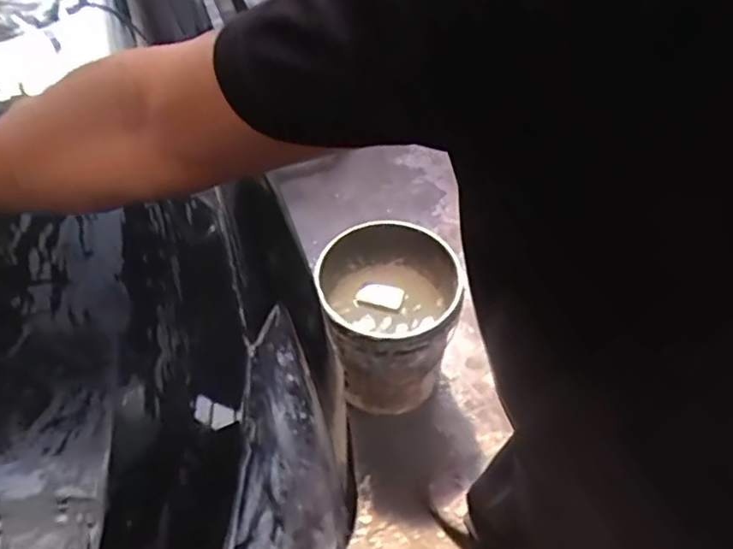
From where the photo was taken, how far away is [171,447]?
60.6 cm

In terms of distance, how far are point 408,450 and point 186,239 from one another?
2.790 feet

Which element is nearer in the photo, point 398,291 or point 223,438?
point 223,438

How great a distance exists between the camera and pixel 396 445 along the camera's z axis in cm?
141.3

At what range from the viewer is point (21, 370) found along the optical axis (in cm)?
58.1

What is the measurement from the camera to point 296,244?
1.10 metres

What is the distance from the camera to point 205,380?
0.65m

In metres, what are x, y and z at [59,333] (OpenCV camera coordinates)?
(-0.295, 0.057, 0.609)

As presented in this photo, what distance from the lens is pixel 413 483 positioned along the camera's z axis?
4.517ft

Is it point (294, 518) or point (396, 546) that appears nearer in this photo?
point (294, 518)

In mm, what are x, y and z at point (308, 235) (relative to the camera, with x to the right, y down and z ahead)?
(-154, -104, 1706)

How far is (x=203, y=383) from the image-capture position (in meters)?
0.64

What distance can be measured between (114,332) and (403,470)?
916mm

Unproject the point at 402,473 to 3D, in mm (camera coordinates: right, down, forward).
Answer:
(78, 429, 1384)

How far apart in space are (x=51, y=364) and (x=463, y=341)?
1096 mm

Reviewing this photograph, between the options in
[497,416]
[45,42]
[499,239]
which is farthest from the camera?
[497,416]

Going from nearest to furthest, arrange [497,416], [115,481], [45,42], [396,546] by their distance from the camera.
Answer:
[115,481] → [45,42] → [396,546] → [497,416]

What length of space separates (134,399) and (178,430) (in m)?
0.05

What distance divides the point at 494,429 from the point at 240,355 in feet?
3.00

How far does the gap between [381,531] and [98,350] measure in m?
0.88

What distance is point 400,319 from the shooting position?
135.6 centimetres

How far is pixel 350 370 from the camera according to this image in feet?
4.17

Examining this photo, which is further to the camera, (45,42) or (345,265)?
(345,265)
